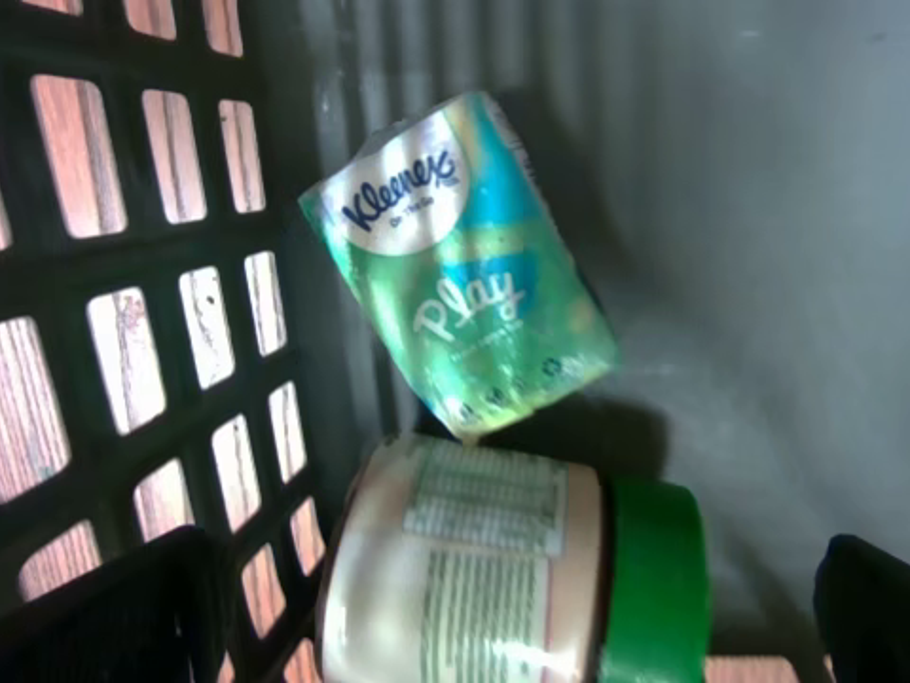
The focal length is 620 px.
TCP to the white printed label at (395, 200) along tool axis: 0.074 meters
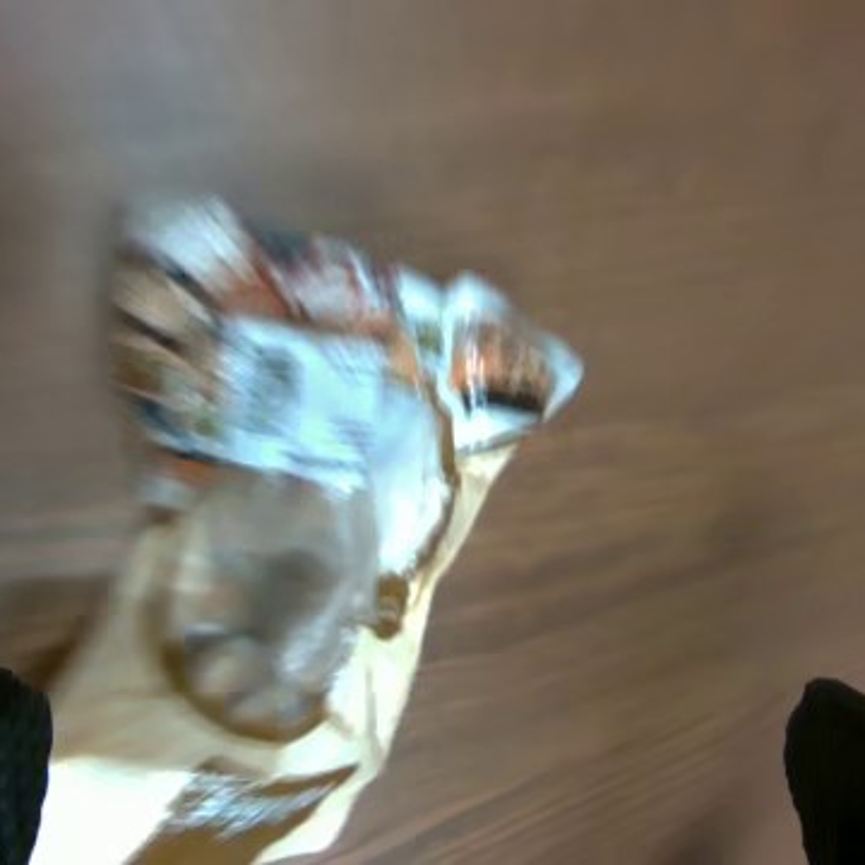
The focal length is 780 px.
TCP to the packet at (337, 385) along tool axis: 0.126 meters
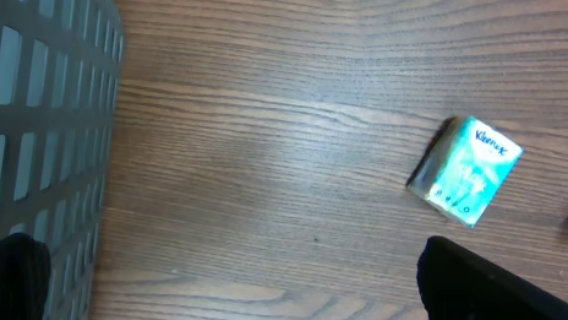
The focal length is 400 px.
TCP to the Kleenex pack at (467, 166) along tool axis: 0.186 meters
